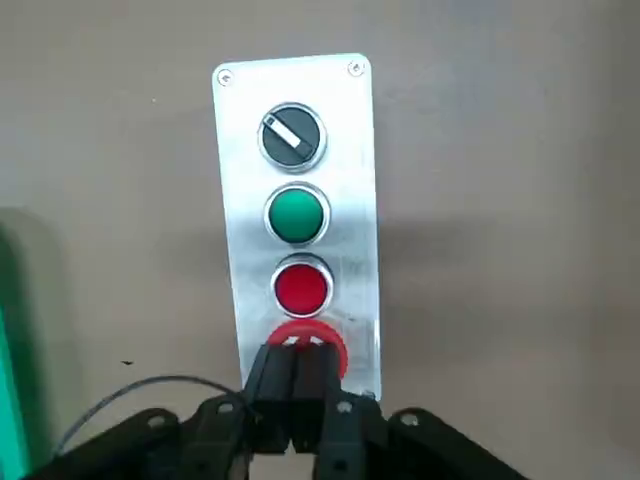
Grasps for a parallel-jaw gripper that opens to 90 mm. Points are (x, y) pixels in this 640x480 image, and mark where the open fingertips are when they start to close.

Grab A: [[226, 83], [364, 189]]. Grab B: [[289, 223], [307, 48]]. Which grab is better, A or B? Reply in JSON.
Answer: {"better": "A", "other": "blocked"}

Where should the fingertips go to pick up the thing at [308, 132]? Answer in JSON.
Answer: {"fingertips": [[254, 182], [332, 95]]}

